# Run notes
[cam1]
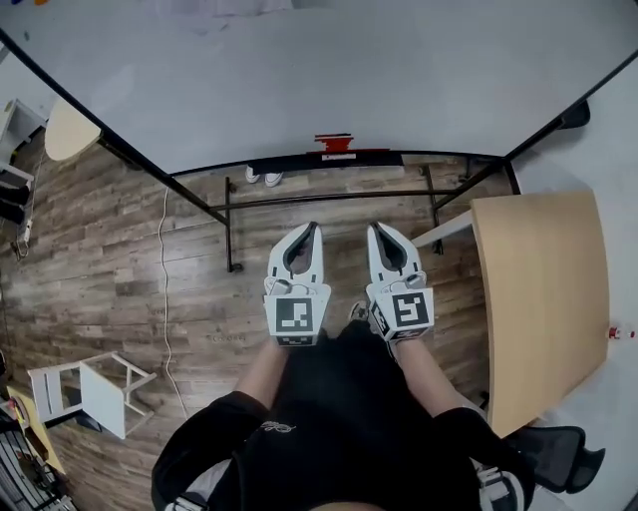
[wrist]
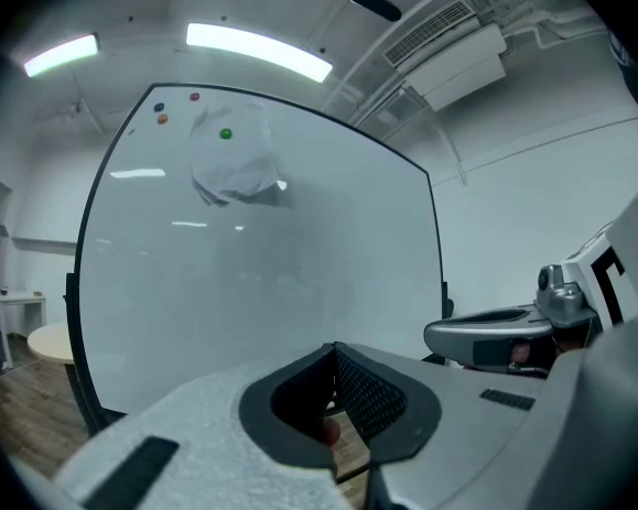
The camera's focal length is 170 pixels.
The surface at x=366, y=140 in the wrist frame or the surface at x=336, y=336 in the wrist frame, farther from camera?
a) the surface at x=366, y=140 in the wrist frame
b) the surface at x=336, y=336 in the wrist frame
a)
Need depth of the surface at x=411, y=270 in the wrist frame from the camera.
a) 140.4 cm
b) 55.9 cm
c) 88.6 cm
b)
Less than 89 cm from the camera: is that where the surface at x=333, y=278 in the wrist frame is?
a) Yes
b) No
a)
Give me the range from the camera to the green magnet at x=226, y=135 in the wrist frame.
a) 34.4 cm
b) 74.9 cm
a)
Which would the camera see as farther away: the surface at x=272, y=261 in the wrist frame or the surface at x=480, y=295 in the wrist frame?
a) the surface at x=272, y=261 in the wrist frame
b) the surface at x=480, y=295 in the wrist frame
b)
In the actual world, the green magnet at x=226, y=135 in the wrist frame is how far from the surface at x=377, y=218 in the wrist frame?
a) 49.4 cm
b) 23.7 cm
a)
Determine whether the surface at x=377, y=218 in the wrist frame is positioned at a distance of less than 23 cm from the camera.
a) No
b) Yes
a)
